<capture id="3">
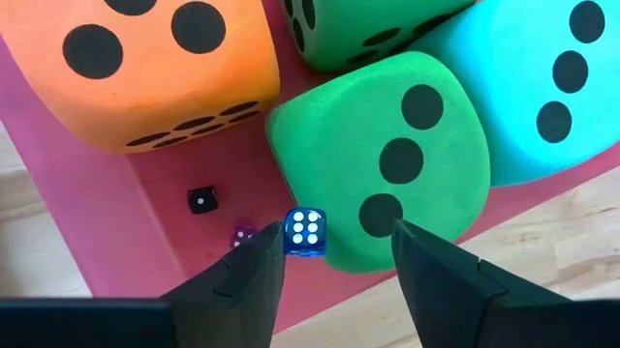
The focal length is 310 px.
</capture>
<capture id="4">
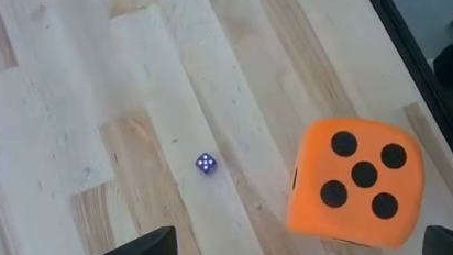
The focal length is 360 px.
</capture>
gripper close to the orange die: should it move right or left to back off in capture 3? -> right
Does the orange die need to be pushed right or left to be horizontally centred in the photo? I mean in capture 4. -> left
